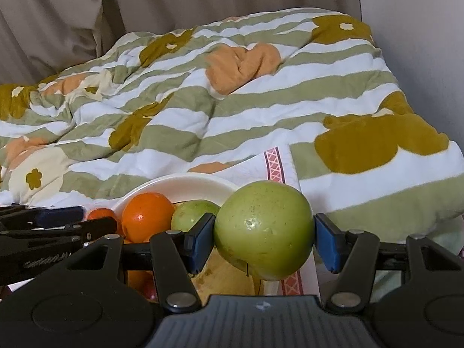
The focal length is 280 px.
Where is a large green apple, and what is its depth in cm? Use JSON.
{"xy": [265, 225], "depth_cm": 11.6}
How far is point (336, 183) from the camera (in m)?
0.414
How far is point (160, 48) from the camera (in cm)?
100.8
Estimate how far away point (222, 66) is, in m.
0.754
